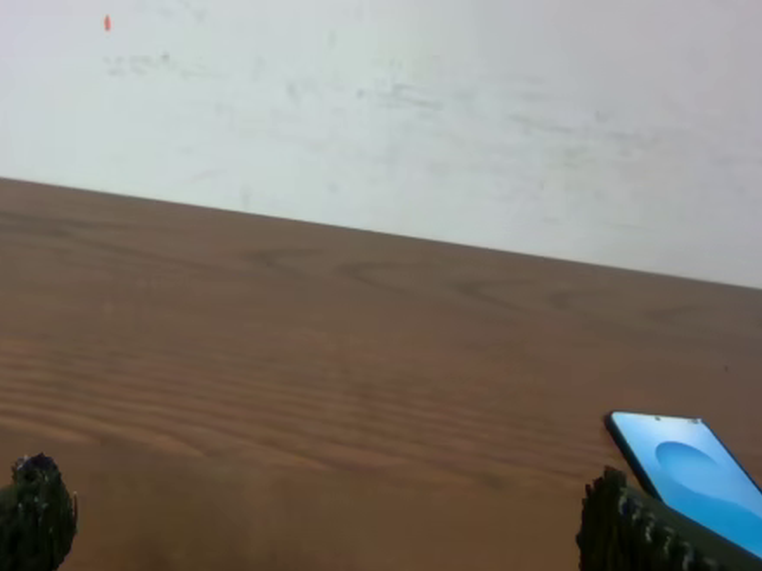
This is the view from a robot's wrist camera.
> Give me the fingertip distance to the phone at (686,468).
Around 35.8 cm.
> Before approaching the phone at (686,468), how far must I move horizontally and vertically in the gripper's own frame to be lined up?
23.2 cm right; 17.6 cm down.
